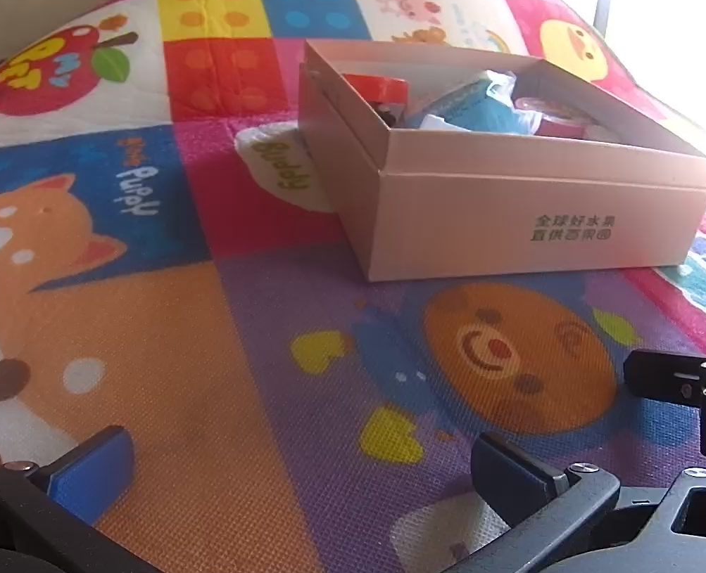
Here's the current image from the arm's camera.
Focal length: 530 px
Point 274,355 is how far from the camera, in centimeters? 18.8 cm.
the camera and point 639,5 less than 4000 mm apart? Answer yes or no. Yes.
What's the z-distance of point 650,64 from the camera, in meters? 2.216 m.
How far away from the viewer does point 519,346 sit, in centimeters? 20.4 cm.
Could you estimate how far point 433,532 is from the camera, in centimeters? 13.5 cm.
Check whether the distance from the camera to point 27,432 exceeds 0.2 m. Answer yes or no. No.
